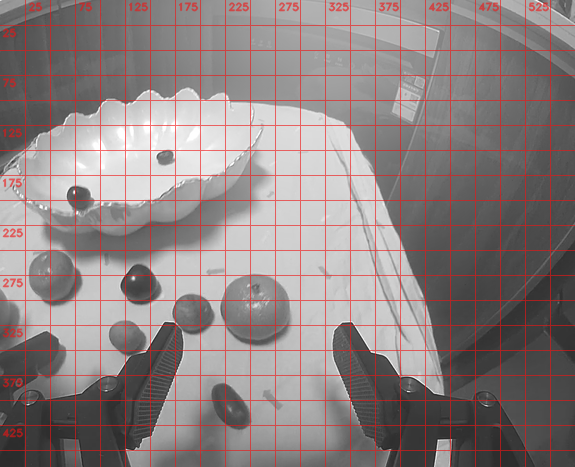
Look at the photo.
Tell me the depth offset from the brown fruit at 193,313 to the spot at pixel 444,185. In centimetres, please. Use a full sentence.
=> Compared with the brown fruit at 193,313, the spot at pixel 444,185 is farther from the lens by 25.8 cm.
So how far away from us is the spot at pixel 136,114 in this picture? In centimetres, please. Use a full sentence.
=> The camera is separated from the spot at pixel 136,114 by 35.5 cm.
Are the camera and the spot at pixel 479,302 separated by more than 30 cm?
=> Yes.
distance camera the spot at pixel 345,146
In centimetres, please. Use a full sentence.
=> The spot at pixel 345,146 has a depth from the camera of 39.8 cm.
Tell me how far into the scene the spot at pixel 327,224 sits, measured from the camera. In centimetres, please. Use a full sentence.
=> The camera sees the spot at pixel 327,224 at a depth of 28.0 cm.
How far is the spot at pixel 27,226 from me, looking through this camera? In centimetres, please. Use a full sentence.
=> The spot at pixel 27,226 sits 22.9 cm from the camera.
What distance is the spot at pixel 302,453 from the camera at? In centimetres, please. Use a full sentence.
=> From where the picture was taken, the spot at pixel 302,453 is about 13.2 cm away.
